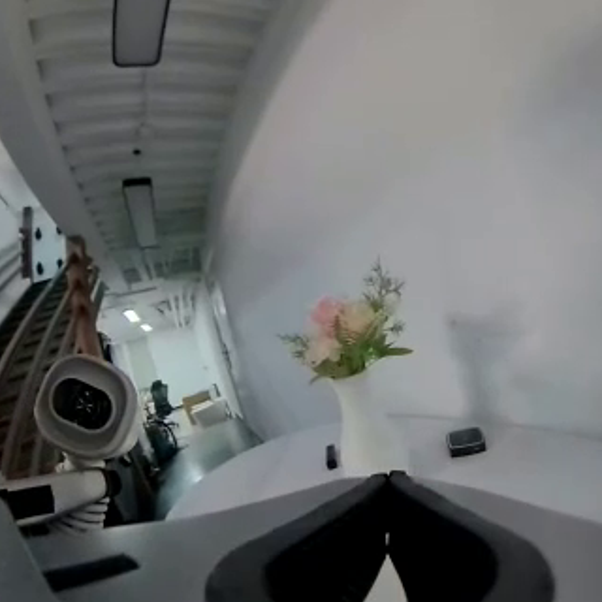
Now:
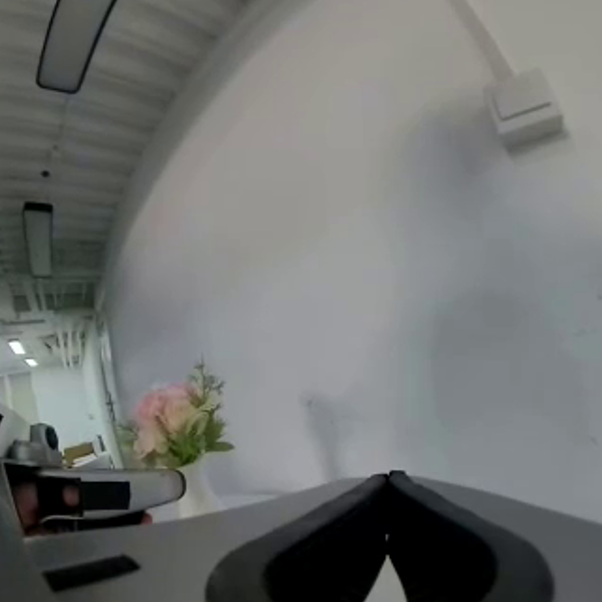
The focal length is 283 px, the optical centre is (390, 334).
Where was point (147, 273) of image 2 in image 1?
[257, 225]
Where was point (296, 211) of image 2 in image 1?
[427, 130]
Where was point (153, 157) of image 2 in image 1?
[243, 116]
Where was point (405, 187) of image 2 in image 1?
[554, 91]
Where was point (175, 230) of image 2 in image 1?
[284, 177]
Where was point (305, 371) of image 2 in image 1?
[449, 291]
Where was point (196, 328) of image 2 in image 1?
[318, 266]
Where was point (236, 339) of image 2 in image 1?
[366, 269]
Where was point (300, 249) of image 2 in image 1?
[437, 167]
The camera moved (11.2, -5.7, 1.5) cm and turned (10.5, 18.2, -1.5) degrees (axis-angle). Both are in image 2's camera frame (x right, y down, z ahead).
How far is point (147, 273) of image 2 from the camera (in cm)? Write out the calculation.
In image 1: (257, 225)
Lens distortion: too large to triangulate
Depth ~ 112.2 cm
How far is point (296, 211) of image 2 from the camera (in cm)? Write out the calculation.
In image 1: (427, 130)
Lens distortion: too large to triangulate
Depth ~ 55.4 cm
